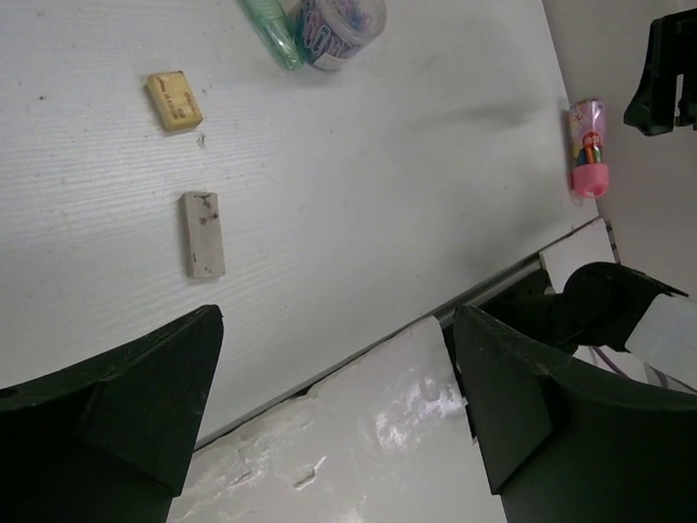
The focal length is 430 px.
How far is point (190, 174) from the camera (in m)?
0.28
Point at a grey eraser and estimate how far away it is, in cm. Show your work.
Pixel: (204, 233)
Edge pixels: (197, 192), (208, 278)
Apparent span = √((208 − 197)² + (278 − 192)²) = 87 px
Actual span ≈ 5.4 cm
Distance from the camera = focal length × actual span ÷ apparent span = 430 × 5.4 ÷ 87 = 26.7 cm
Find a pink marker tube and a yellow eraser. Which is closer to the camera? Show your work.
Pink marker tube: pixel (585, 147), depth ≈ 57.2 cm
Yellow eraser: pixel (174, 100), depth ≈ 26.3 cm
Depths: 26.3 < 57.2
Answer: yellow eraser
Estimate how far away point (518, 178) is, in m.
0.51
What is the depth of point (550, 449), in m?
0.08
